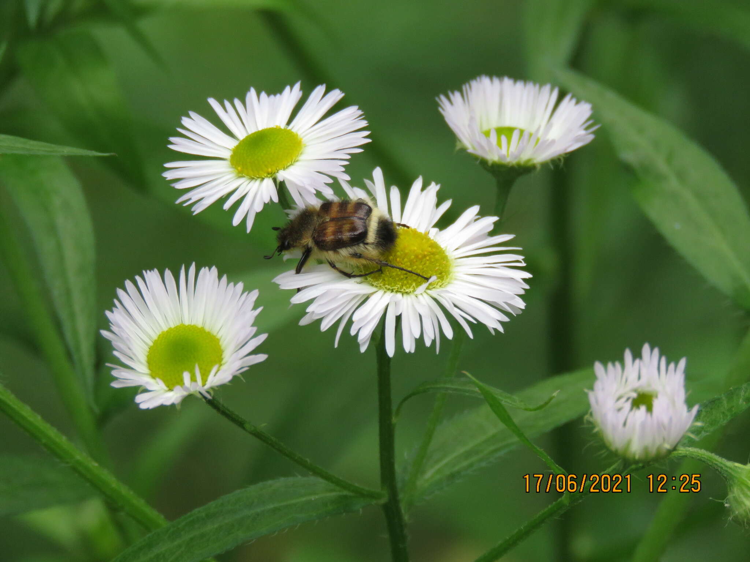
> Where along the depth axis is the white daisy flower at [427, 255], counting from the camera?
The white daisy flower at [427, 255] has a depth from the camera of 0.095 metres.
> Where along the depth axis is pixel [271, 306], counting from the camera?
Pixel [271, 306] has a depth from the camera of 0.121 metres.
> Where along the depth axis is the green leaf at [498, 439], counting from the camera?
The green leaf at [498, 439] has a depth from the camera of 0.104 metres.
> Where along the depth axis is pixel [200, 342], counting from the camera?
Pixel [200, 342] has a depth from the camera of 0.089 metres.
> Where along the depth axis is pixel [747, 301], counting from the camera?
Pixel [747, 301] has a depth from the camera of 0.111 metres.
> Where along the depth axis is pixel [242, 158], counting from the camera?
Pixel [242, 158] has a depth from the camera of 0.096 metres.
